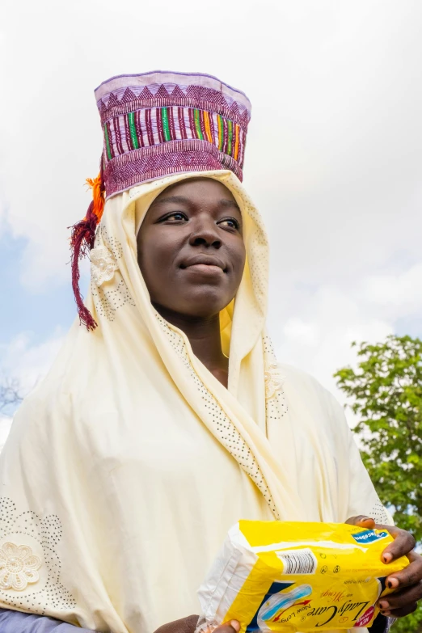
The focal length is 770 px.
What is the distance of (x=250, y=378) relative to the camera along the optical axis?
2883 mm

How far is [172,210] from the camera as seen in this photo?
2842 mm

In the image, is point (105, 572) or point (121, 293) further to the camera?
point (121, 293)

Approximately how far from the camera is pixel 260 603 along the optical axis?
1.80 meters

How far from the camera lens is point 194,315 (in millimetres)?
2867

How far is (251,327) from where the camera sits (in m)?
3.03

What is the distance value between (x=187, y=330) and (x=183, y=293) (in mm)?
195

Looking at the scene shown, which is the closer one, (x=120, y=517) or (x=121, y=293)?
(x=120, y=517)

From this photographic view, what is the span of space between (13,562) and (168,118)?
1712 millimetres

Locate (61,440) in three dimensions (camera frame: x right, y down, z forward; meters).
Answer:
(-0.49, 0.41, 2.52)

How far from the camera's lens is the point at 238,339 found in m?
2.94

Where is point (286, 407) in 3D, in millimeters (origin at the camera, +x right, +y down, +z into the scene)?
(277, 334, 2822)

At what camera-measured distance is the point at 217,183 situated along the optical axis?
2.95m

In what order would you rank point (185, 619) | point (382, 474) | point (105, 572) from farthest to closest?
point (382, 474)
point (105, 572)
point (185, 619)

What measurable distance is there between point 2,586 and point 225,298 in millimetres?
1232

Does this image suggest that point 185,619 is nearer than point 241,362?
Yes

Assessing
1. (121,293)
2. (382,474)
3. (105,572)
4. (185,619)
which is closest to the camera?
(185,619)

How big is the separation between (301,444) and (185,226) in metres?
0.89

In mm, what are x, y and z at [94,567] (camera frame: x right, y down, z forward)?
(-355, 770, 2361)

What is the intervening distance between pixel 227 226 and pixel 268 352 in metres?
0.52

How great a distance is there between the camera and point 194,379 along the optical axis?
2.66m

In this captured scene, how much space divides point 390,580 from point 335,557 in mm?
278

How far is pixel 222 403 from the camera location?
103 inches
